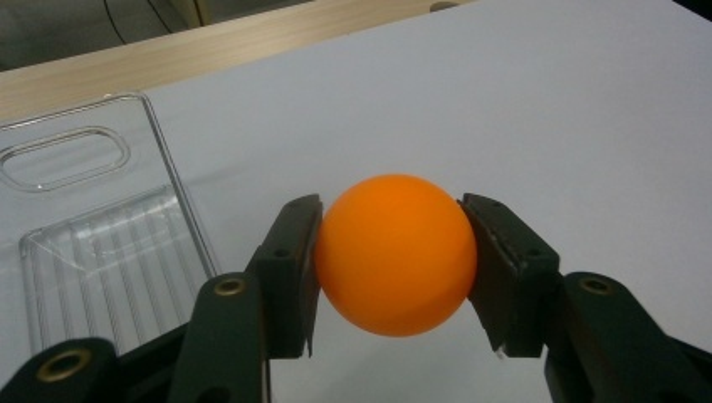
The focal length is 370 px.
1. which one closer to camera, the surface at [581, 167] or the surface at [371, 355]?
The surface at [371, 355].
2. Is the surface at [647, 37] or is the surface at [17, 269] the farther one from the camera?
The surface at [647, 37].
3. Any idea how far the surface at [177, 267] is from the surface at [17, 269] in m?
0.085 m.
